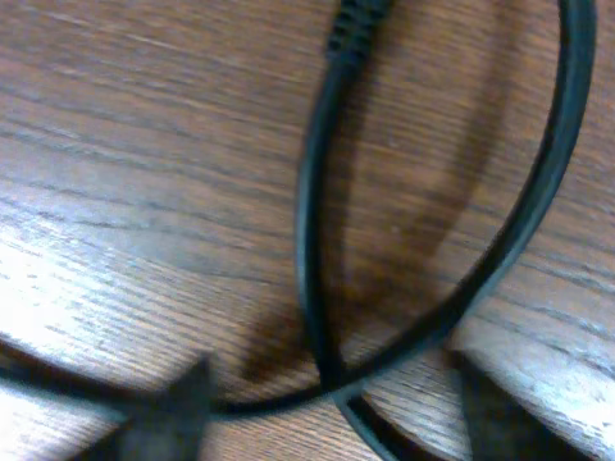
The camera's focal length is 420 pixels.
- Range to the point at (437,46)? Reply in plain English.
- The camera is 8.6 centimeters from the point at (437,46).
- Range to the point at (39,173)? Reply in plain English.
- The camera is 10.6 centimeters from the point at (39,173).
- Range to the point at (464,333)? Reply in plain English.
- The camera is 9.6 centimeters from the point at (464,333).
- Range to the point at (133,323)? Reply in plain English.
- The camera is 10.9 centimeters from the point at (133,323).
